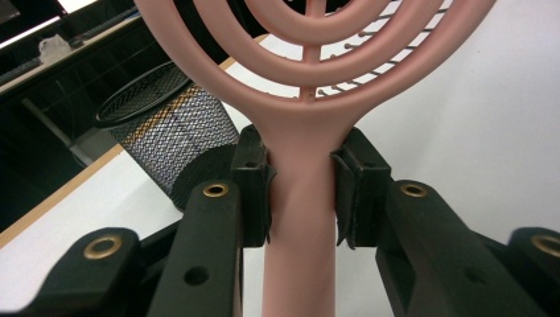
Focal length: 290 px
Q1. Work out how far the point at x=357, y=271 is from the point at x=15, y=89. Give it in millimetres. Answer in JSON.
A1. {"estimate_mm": 1091}

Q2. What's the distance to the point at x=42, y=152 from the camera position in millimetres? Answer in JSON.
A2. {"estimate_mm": 1326}

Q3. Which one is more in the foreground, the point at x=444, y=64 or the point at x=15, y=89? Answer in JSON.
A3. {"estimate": "point at x=444, y=64"}

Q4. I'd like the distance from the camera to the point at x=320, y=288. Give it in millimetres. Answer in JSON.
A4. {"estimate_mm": 100}

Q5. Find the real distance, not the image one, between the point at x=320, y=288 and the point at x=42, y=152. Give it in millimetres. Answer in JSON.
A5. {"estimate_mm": 1662}

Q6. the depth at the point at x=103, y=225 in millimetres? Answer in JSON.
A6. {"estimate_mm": 277}

